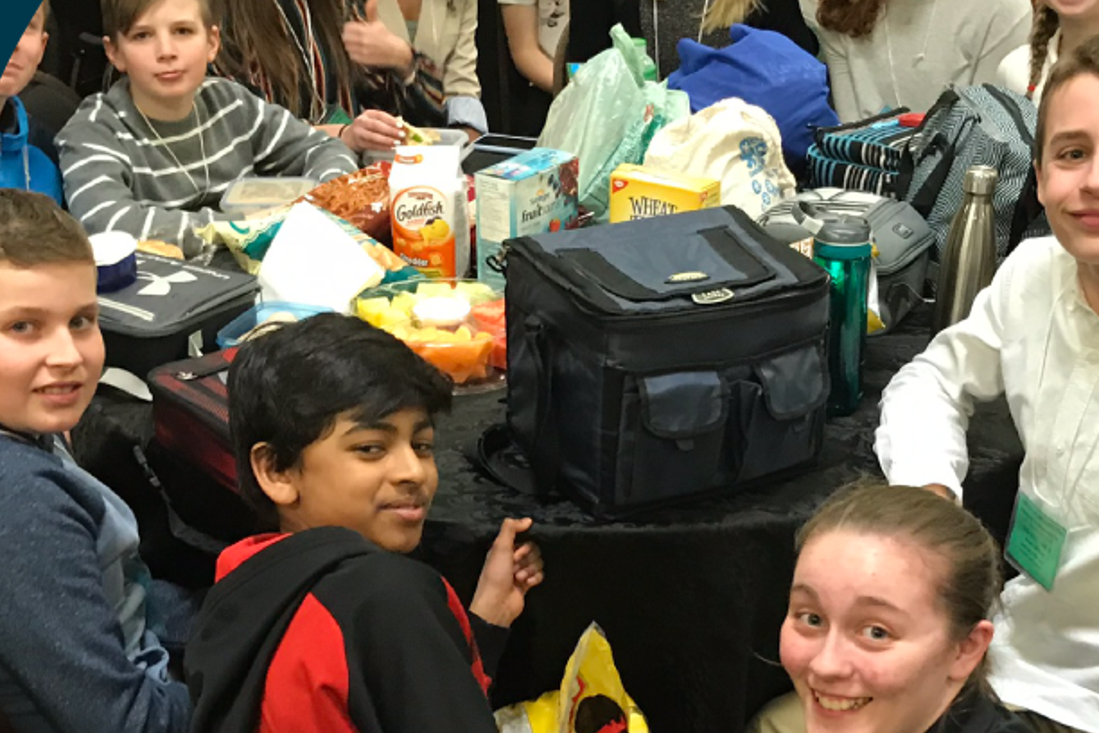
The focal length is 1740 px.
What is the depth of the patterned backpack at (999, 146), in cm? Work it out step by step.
Edges: (996, 85), (996, 259)
Actual size ≈ 24.5 cm
Size in the image = 259 - 85 = 174 px
Distance = focal length · actual size / size in the image = 1740 · 24.5 / 174 = 245.0 cm
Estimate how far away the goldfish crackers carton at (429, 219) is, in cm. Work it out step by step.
Edges: (440, 143), (447, 278)
Actual size ≈ 19.5 cm
Size in the image = √((447 - 440)² + (278 - 143)²) = 135 px
Distance = focal length · actual size / size in the image = 1740 · 19.5 / 135 = 251.3 cm
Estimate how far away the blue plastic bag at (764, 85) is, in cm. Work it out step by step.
Edges: (680, 40), (832, 125)
Actual size ≈ 27.8 cm
Size in the image = √((832 - 680)² + (125 - 40)²) = 174 px
Distance = focal length · actual size / size in the image = 1740 · 27.8 / 174 = 278.0 cm
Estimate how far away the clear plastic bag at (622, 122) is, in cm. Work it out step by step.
Edges: (681, 91), (585, 209)
Actual size ≈ 23.6 cm
Size in the image = √((681 - 585)² + (209 - 91)²) = 152 px
Distance = focal length · actual size / size in the image = 1740 · 23.6 / 152 = 270.2 cm
